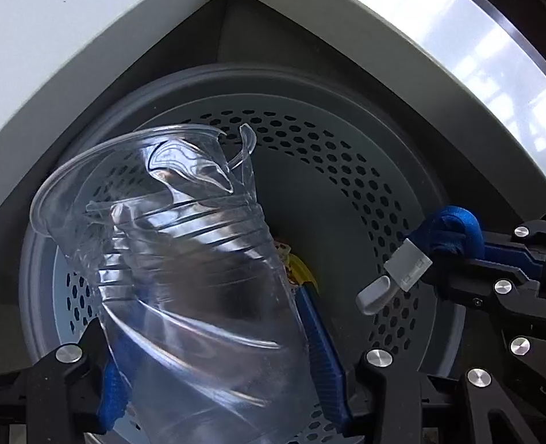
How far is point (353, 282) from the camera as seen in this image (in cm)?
32.1

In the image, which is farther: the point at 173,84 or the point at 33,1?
the point at 173,84

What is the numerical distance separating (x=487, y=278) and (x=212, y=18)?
22.3 cm

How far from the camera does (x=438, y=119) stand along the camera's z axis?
0.177m

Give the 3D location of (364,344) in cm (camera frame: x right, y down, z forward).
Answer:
(7.9, 10.3, 27.7)

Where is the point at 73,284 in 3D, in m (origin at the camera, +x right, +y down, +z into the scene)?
(-0.122, 0.041, 0.192)

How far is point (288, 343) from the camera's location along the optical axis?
10.4 cm

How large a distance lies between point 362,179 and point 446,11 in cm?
13.8

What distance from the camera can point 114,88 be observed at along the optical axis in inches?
6.50

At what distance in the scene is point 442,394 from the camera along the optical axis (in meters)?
0.073

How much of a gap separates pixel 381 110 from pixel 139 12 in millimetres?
153

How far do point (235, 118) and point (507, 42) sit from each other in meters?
0.201

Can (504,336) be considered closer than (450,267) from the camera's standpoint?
Yes

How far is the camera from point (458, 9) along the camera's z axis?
0.166 meters

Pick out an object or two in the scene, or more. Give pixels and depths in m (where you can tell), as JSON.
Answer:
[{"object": "grey perforated bin", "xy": [340, 172], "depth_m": 0.273}, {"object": "crumpled clear plastic cup", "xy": [191, 275]}]

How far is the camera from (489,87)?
15.4cm

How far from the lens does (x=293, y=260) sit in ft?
1.281

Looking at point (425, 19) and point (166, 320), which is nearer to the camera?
point (166, 320)
